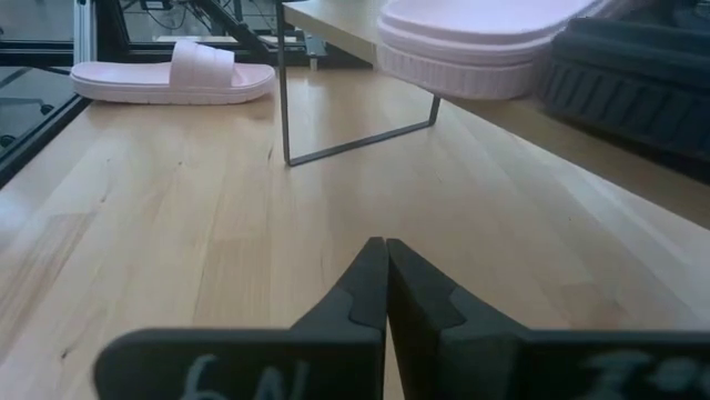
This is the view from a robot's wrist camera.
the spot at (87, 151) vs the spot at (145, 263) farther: The spot at (87, 151).
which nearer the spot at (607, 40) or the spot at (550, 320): The spot at (607, 40).
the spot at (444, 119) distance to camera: 46.3cm.
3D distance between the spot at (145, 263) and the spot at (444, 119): 36.7cm.
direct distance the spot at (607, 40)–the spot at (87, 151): 43.3cm.
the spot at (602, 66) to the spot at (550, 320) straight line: 19.0cm.
